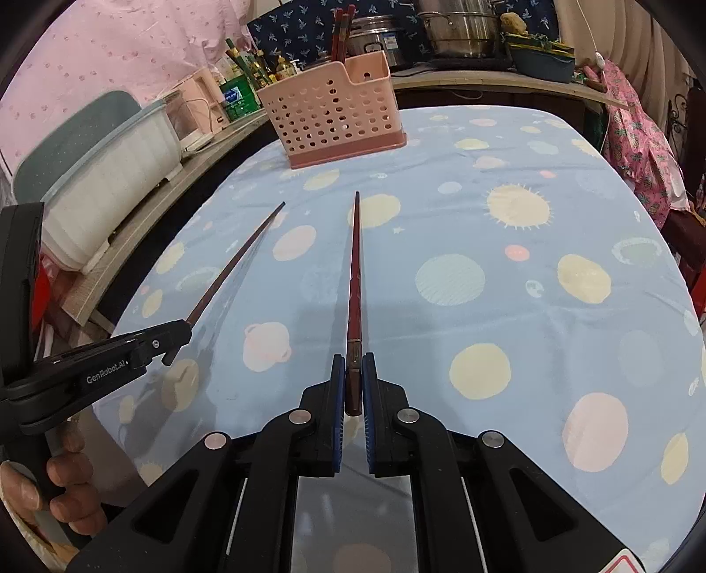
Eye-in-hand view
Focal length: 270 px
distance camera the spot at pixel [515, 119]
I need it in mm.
Depth: 332 mm.

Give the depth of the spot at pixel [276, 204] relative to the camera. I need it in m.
0.328 m or so.

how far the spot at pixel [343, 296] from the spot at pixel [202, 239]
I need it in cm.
Around 26.4 cm.

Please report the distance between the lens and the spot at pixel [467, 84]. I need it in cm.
About 53.9 cm from the camera.

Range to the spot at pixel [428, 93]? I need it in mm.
Close to 615 mm.

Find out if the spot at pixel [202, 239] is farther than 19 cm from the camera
yes

